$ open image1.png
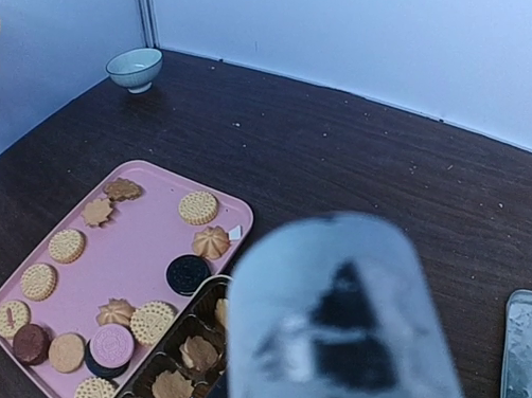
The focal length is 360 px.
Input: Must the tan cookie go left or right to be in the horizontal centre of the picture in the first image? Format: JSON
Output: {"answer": "right"}
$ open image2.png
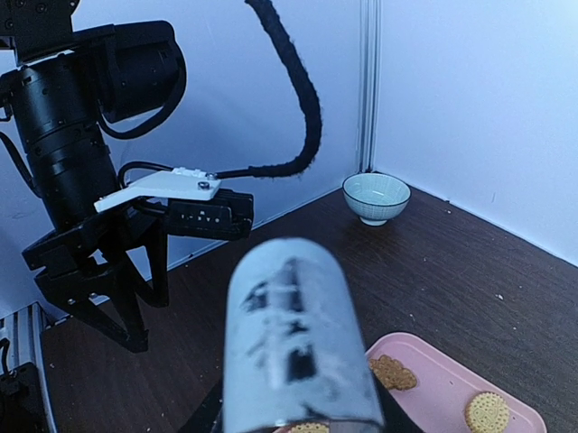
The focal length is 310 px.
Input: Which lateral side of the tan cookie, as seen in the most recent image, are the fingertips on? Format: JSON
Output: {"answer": "left"}
